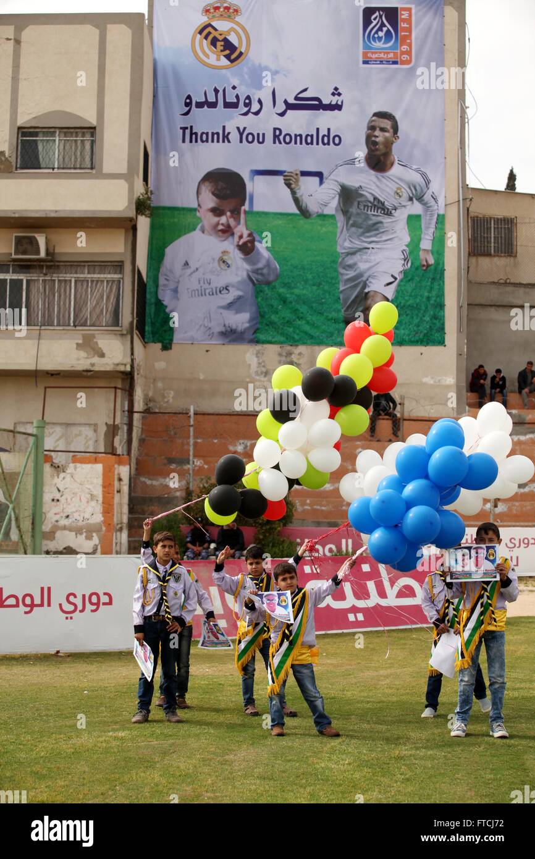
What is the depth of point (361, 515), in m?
8.953
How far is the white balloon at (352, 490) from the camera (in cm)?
1020.3
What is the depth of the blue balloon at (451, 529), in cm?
872.7
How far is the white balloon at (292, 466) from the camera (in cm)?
1004.7
